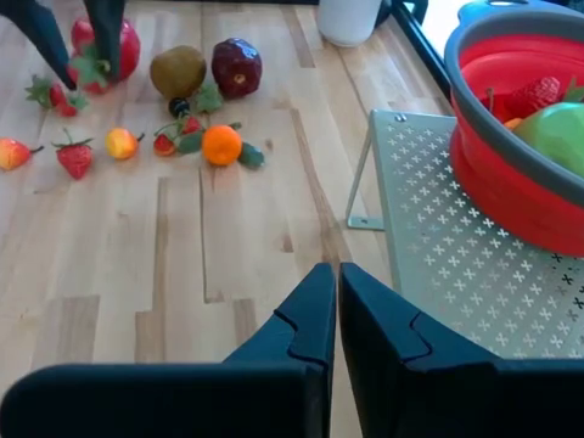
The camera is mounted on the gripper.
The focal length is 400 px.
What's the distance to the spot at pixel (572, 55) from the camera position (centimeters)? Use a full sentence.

From where the picture was taken, the spot at pixel (572, 55) is about 28.4 cm away.

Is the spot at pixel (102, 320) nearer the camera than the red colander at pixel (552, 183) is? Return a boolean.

false

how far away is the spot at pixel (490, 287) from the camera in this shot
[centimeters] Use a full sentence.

The estimated depth of the spot at pixel (490, 287) from the camera is 22.4 cm.

